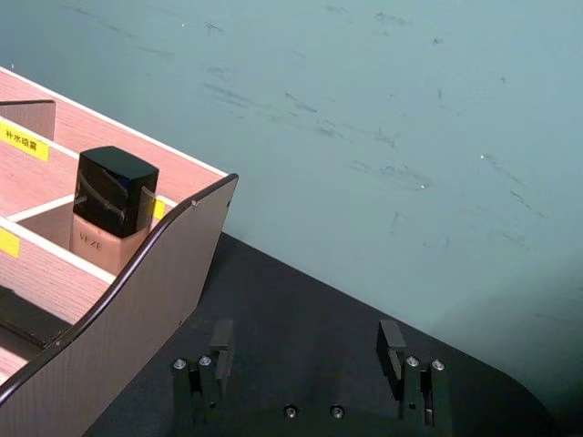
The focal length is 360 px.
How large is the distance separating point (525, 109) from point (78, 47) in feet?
1.674

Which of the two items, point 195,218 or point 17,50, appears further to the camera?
point 17,50

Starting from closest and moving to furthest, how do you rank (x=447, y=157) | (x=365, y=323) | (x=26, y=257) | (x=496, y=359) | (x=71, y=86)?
(x=26, y=257)
(x=447, y=157)
(x=365, y=323)
(x=496, y=359)
(x=71, y=86)

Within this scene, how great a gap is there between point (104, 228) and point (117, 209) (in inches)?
0.68

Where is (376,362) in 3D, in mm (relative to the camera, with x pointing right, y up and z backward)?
(85, -140, -346)

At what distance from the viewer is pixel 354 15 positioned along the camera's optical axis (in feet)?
1.135

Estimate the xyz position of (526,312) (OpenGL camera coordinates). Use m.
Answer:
(0.267, -0.106, -0.400)

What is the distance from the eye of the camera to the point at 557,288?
1.250 ft

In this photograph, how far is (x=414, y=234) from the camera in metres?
0.405

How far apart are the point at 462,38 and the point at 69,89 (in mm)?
473

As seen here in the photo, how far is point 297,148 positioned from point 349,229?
11.3cm

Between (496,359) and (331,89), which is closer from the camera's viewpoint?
(331,89)

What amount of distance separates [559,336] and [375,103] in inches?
13.07

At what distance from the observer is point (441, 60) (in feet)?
1.108

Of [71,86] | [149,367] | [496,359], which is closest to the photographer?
[149,367]

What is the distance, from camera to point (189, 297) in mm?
292

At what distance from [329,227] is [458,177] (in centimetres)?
15.1

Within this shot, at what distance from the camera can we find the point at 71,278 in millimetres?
185

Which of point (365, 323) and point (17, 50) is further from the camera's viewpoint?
point (17, 50)

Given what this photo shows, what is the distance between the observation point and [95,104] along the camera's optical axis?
1.531 feet

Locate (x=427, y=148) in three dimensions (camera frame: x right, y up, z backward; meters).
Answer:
(0.143, 0.072, -0.369)

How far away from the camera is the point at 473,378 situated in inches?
15.10

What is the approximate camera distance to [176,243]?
0.700 ft
